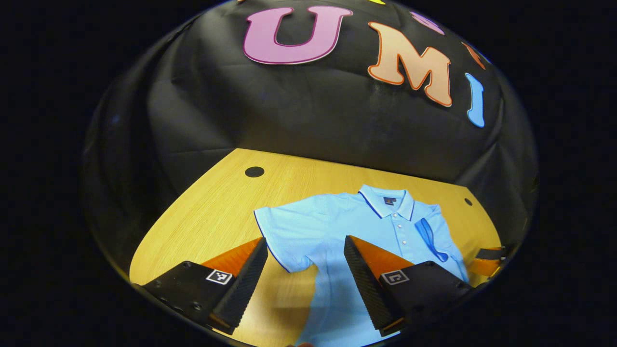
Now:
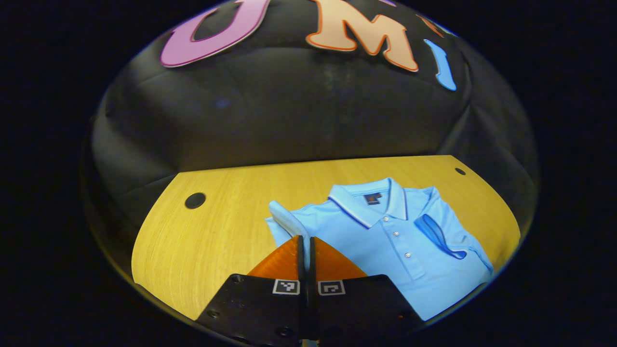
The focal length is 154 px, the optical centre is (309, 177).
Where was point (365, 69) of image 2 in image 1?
[406, 100]
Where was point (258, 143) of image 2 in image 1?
[314, 141]
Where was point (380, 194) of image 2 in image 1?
[395, 199]
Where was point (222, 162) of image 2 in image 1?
[280, 149]
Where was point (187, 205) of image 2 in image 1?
[247, 174]
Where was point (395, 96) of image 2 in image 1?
[425, 126]
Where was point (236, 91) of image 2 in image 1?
[308, 98]
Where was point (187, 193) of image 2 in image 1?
[246, 165]
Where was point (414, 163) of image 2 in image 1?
[429, 183]
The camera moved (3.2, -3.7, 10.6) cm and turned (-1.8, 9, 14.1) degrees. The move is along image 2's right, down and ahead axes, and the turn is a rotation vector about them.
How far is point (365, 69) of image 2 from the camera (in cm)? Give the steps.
Same point in image 1: (406, 100)
Lens distortion: too large to triangulate
Depth ≈ 25.6 cm
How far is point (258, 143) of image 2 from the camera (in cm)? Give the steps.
Same point in image 1: (314, 141)
Lens distortion: too large to triangulate
Depth ≈ 33.9 cm
